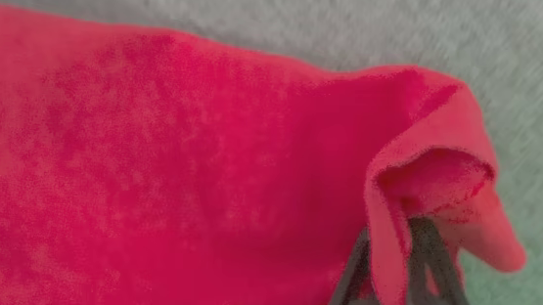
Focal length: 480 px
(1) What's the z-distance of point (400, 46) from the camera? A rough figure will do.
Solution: 13 cm.
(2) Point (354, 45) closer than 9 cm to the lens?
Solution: No.
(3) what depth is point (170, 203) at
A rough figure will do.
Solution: 11 cm.
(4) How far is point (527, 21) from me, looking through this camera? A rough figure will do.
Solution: 13 cm.
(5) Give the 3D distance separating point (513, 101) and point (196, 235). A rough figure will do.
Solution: 9 cm.
